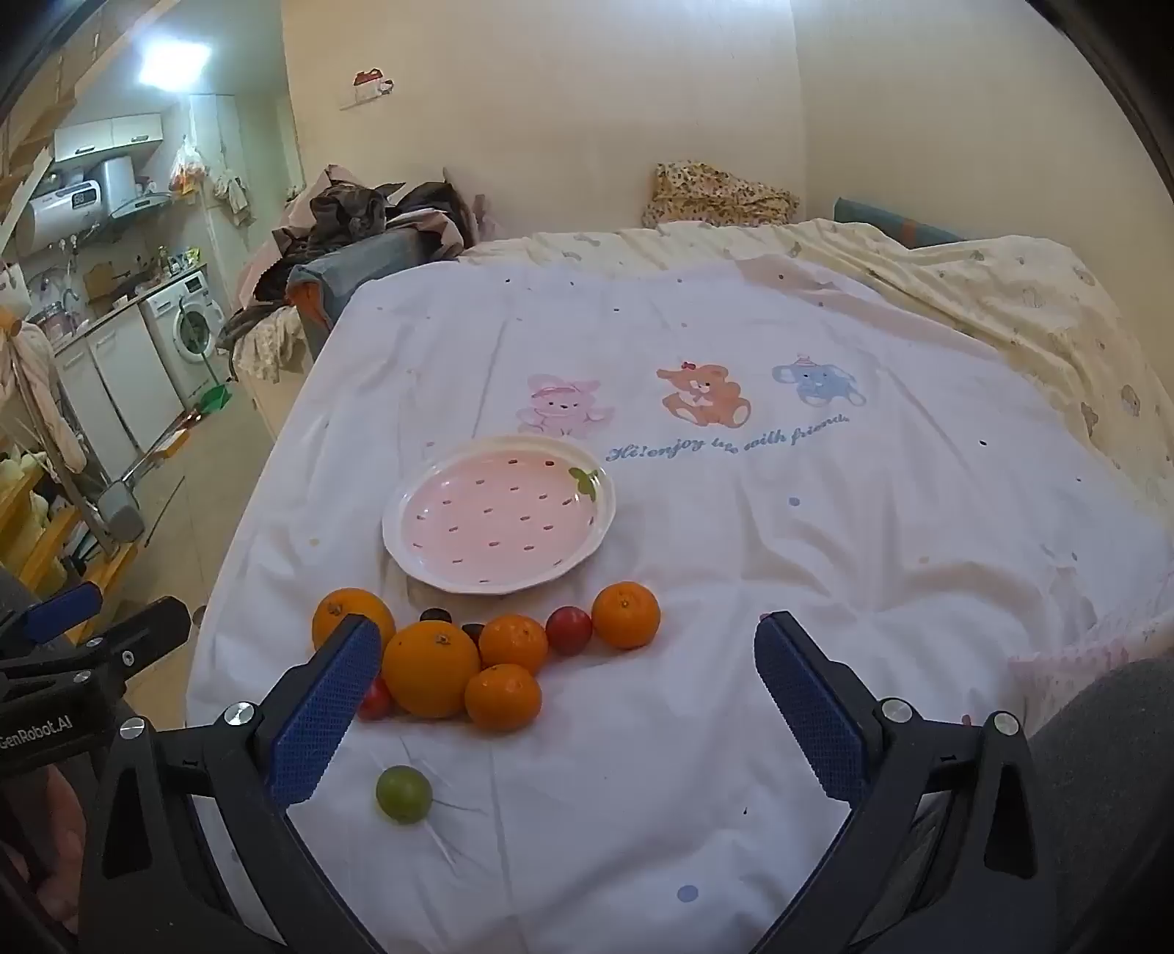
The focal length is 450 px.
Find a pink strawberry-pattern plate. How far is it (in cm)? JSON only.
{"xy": [503, 514], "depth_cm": 40.3}
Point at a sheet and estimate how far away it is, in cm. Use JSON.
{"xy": [805, 445], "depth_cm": 41.3}
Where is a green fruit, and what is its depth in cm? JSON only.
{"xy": [401, 789], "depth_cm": 18.4}
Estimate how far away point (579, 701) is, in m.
0.244
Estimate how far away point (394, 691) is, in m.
0.237
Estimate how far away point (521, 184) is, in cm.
143.8
